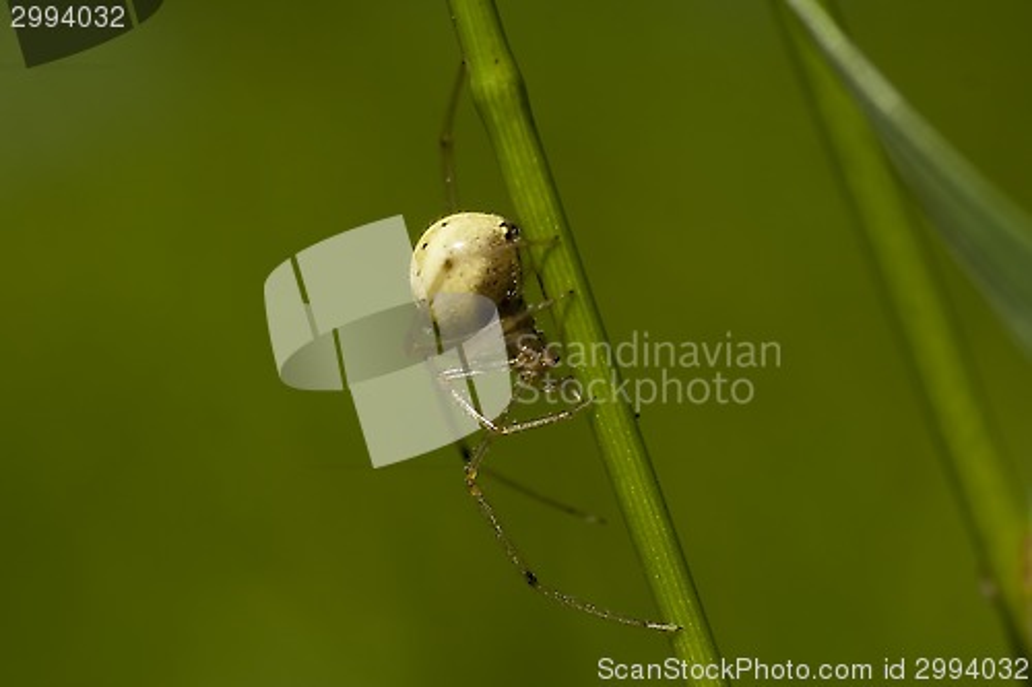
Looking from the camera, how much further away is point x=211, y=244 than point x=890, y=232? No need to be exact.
Roughly 0.04 m
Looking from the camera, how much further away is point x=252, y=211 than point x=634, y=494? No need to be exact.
Roughly 0.04 m
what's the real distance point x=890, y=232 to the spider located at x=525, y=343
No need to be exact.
Roughly 0.02 m
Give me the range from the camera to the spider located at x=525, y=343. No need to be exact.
Roughly 0.06 m
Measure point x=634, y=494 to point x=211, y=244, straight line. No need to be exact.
Roughly 0.05 m
